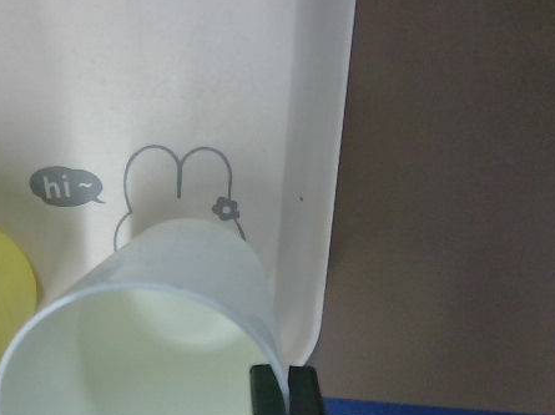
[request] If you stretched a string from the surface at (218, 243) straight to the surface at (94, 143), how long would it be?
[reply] 6.7 cm
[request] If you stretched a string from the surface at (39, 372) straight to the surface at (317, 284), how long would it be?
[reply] 10.9 cm
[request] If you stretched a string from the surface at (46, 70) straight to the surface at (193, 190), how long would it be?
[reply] 7.0 cm
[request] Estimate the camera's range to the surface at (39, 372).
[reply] 16.0 cm
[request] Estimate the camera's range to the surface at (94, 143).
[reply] 21.7 cm
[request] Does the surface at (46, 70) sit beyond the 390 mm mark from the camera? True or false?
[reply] false
